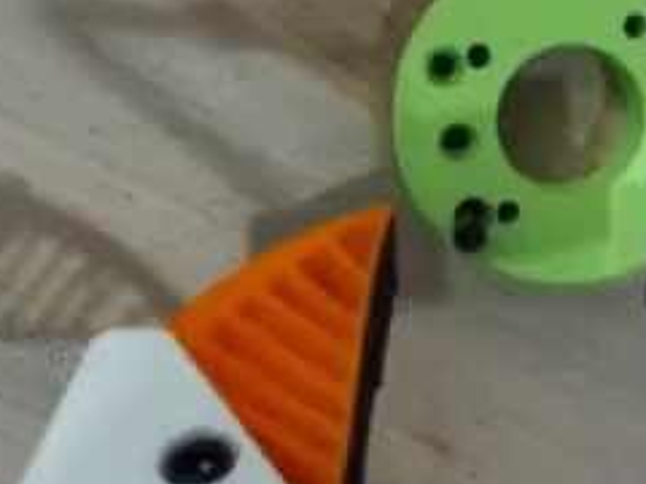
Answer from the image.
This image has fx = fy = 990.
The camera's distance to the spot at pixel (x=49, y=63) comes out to 262 mm.
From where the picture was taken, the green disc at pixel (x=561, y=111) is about 257 mm away.
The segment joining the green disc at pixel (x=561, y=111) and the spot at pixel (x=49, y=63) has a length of 131 mm.
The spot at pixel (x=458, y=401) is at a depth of 275 mm.
